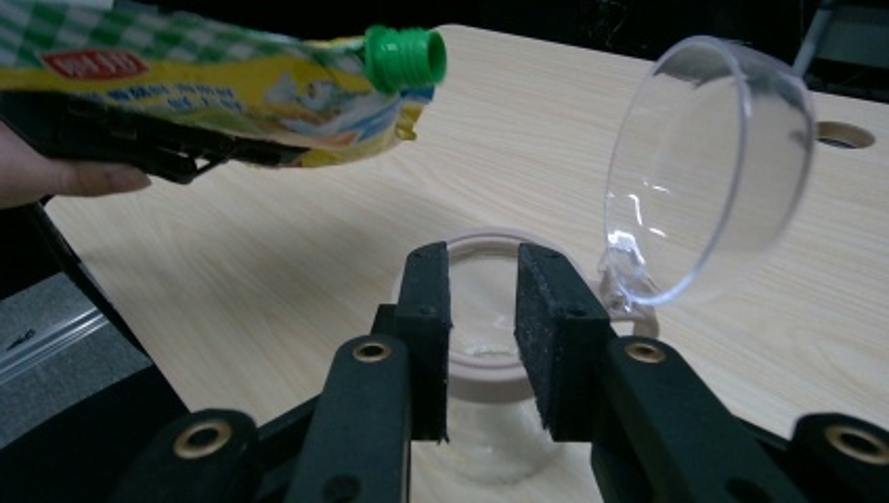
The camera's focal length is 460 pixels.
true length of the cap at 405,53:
2.4 cm
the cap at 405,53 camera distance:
13.4 cm
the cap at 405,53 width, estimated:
1.6 cm
